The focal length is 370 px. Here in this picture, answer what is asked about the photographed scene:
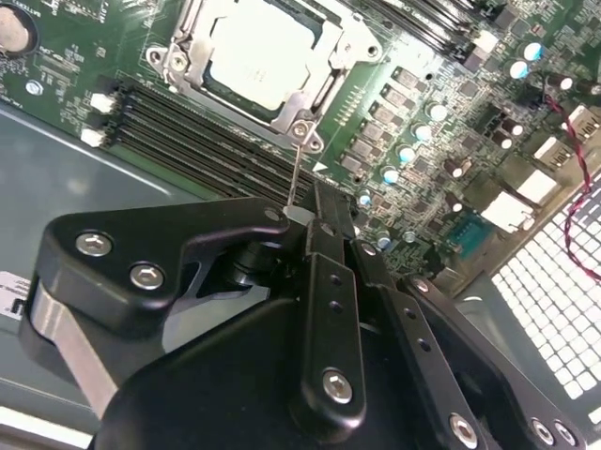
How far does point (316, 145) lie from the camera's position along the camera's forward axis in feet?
0.699

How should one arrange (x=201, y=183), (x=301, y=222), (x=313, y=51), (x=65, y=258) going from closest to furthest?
(x=65, y=258) → (x=301, y=222) → (x=313, y=51) → (x=201, y=183)

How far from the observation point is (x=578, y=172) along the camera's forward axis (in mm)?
184

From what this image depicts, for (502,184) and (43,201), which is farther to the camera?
(43,201)

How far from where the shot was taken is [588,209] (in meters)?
0.173

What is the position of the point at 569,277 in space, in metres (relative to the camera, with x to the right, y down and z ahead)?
(0.122, 0.024, 0.166)

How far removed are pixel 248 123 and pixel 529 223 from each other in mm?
162

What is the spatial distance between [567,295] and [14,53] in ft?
0.951

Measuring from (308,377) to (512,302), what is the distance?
0.547 ft

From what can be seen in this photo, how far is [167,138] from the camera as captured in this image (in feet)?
0.690

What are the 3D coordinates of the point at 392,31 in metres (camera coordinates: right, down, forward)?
(0.046, -0.095, 0.182)

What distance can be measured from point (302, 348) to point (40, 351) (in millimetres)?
55

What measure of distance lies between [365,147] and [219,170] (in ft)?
0.281

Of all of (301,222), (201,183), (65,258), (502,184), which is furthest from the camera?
(201,183)

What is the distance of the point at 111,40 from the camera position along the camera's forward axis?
18.8 cm

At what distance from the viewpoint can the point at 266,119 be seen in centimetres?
20.1

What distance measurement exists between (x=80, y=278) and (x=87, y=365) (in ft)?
0.051

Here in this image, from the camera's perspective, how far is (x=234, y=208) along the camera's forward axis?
0.344 feet

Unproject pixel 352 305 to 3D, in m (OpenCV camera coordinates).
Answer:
(0.012, 0.019, 0.087)

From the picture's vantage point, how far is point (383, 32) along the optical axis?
0.182m

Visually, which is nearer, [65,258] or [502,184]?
[65,258]

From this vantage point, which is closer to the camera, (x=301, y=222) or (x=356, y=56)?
(x=301, y=222)

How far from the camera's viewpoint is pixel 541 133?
0.198 metres
